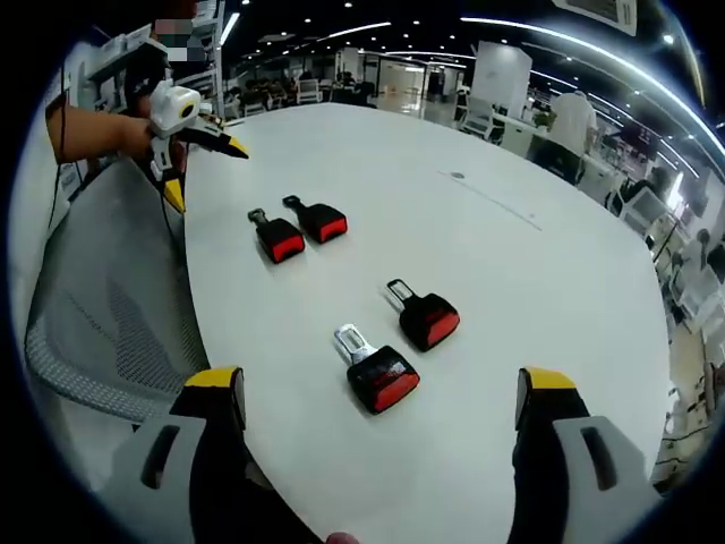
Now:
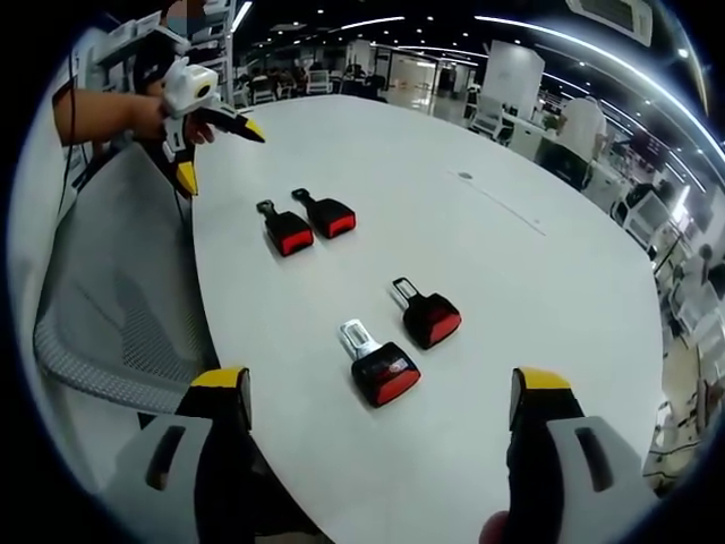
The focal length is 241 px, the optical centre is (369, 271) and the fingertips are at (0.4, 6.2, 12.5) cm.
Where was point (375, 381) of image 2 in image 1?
[373, 387]
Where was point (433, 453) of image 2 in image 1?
[436, 459]
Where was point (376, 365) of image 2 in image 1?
[373, 370]
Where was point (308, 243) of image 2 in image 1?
[299, 248]
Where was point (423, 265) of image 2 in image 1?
[418, 266]
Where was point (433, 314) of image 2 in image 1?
[430, 315]
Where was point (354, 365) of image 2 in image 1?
[349, 371]
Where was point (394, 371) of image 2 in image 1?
[392, 375]
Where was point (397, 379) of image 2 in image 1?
[395, 383]
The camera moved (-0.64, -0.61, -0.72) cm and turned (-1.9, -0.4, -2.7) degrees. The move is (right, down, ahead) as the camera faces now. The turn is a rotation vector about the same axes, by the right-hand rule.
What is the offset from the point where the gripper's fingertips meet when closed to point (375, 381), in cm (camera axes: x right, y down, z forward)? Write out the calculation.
Same point in image 1: (373, 387)
Lens distortion: small
Corrected for the turn = (373, 387) rotated by (1.9, 0.4, 2.7) degrees = (369, 377)
Parallax in x = 369 − 375 = -6 px, too small to triangulate
Depth by eye ≈ 19.5 cm
Right of the camera ≈ 0.6 cm
Down from the camera ≈ 9.6 cm
From the fingertips = (right, down, depth) − fingertips = (0.6, 9.6, 19.5) − (0.4, 6.2, 12.5) = (0.2, 3.4, 7.0) cm
Between the fingers? no
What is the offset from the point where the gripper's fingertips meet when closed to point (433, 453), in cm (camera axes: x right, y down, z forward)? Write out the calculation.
Same point in image 1: (436, 459)
Lens distortion: too large to triangulate
Depth by eye ≈ 16.9 cm
Right of the camera ≈ 5.9 cm
Down from the camera ≈ 16.9 cm
From the fingertips = (right, down, depth) − fingertips = (5.9, 16.9, 16.9) − (0.4, 6.2, 12.5) = (5.5, 10.7, 4.4) cm
Between the fingers? no
